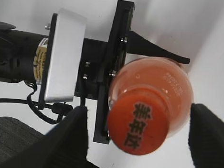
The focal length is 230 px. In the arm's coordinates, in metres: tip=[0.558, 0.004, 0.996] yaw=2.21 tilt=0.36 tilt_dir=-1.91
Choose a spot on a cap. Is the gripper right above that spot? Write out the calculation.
Cap: at (138, 127)
Where the gripper would land: (139, 122)
Offset right in the picture: about 0.002 m
Offset up in the picture: about 0.002 m
Picture right, in the arm's axes = (cos(yaw), sin(yaw)) = (cos(2.21), sin(2.21)) = (-0.597, 0.803)
Picture up, in the arm's axes = (-sin(yaw), cos(yaw)) = (-0.803, -0.597)
Move = offset right * picture right + offset up * picture up = 0.002 * (-0.597, 0.803) + 0.002 * (-0.803, -0.597) = (-0.003, 0.000) m
Target = tip + move = (0.558, 0.004) + (-0.003, 0.000) = (0.555, 0.004) m
Length of the move = sqrt((-0.003)^2 + 0.000^2) = 0.003 m
Lined up (within 0.02 m)? 0.003 < 0.02, so yes
